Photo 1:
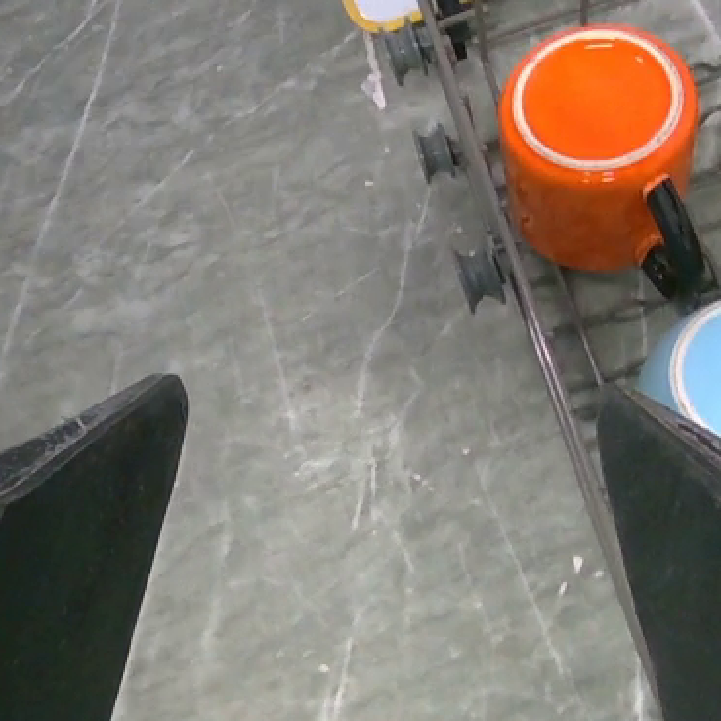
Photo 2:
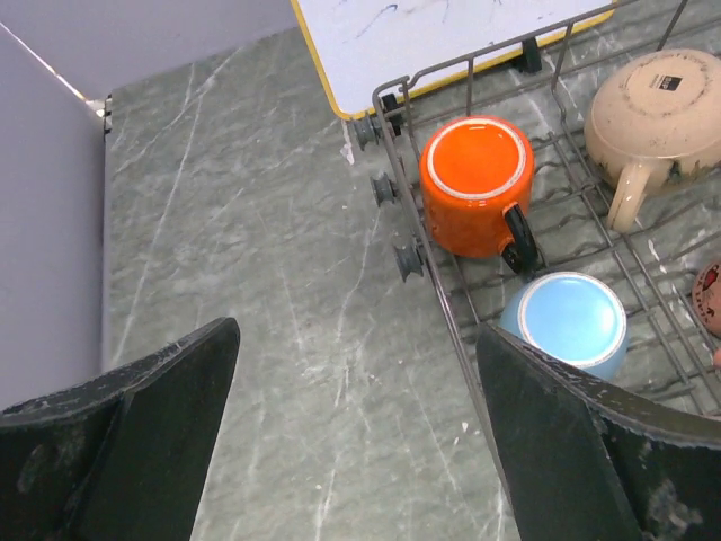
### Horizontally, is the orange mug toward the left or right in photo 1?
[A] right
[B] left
[A] right

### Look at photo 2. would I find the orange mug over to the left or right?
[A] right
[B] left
[A] right

